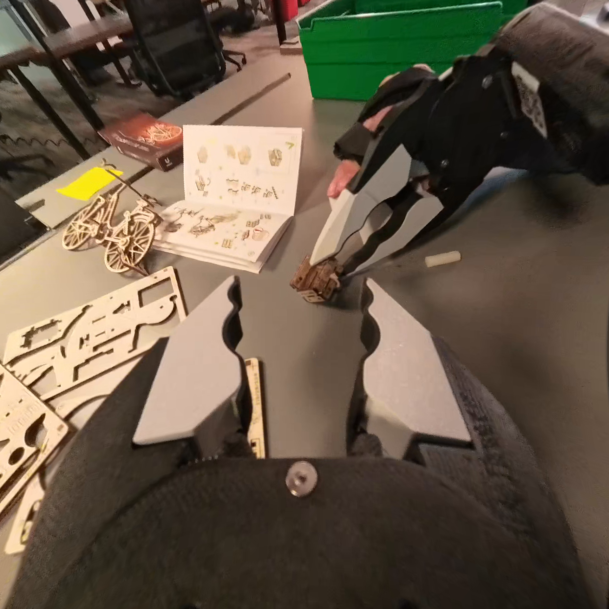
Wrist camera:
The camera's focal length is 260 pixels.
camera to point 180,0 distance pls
About 147.4 centimeters

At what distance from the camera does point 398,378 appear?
About 7.6 centimeters

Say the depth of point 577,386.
About 16.1 centimeters

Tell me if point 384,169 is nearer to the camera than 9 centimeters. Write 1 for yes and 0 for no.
0

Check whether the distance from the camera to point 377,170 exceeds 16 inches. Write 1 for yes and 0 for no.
0

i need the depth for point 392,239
About 20.6 centimeters

